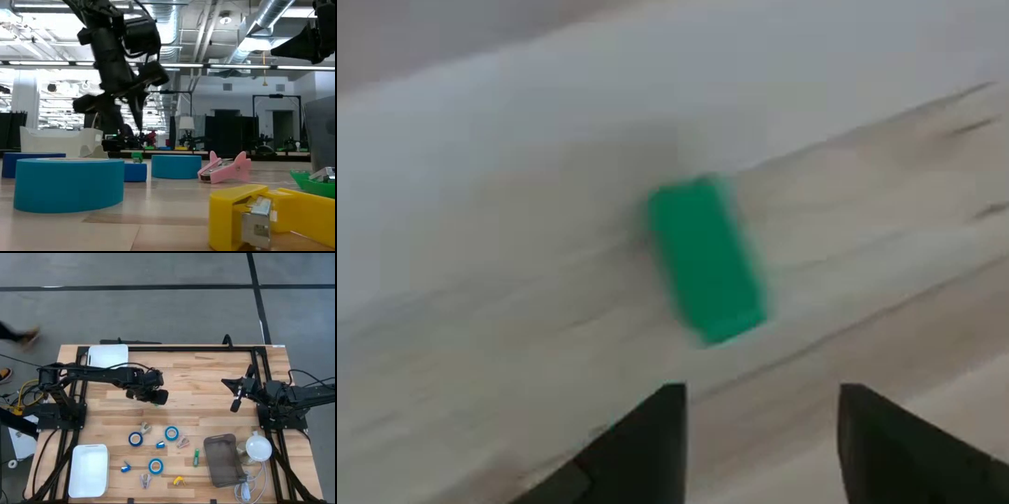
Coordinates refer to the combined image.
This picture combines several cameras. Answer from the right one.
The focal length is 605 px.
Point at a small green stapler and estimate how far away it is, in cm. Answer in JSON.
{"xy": [707, 263], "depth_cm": 13.9}
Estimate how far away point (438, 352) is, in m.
0.143
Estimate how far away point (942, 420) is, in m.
0.199
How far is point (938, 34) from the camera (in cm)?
16.2
